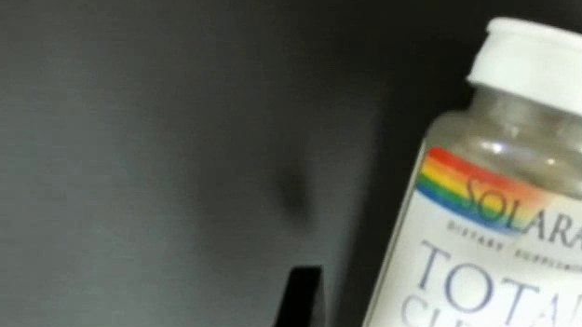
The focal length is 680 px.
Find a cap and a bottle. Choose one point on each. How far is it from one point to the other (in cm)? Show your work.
Cap: pixel (548, 64), depth ≈ 14.8 cm
Bottle: pixel (522, 190), depth ≈ 14.9 cm
Offset across the image ≈ 2.8 cm
Depth offset = 14.9 − 14.8 = 0.1 cm
Straight-line distance = √(offset across the image² + depth offset²) = √(2.8² + 0.1²) = 2.8 cm
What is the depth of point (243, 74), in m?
0.18
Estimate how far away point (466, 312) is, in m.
0.16
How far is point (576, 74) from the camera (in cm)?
14.7
